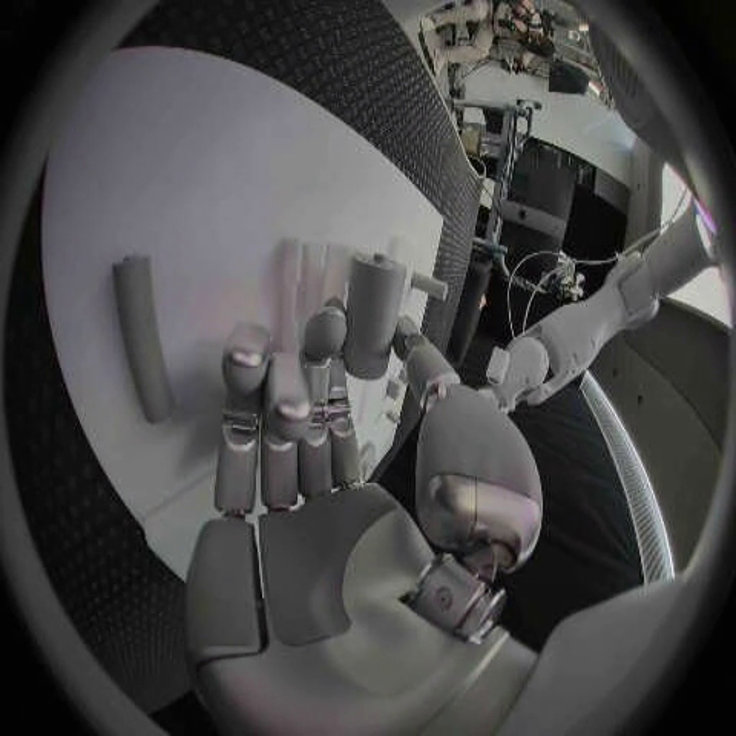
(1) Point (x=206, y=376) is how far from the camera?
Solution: Around 8.3cm.
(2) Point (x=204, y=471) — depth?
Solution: Around 9.4cm.
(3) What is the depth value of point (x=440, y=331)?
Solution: Around 49.1cm.
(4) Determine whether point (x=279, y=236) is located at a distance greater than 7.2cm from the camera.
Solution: Yes.
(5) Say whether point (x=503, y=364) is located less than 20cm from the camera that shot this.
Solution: No.
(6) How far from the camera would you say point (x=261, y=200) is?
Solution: Around 7.7cm.
